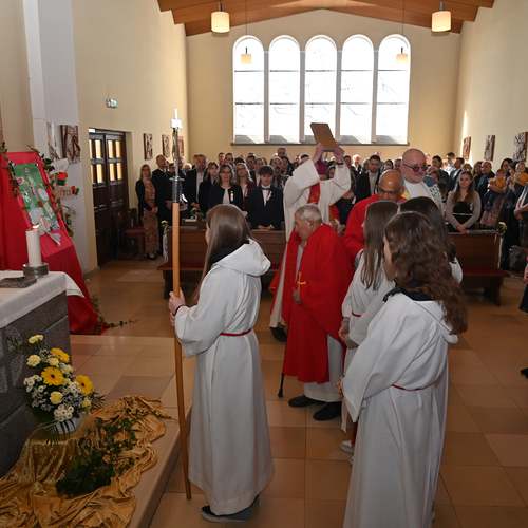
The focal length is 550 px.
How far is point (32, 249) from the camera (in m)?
3.496
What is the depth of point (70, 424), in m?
2.994
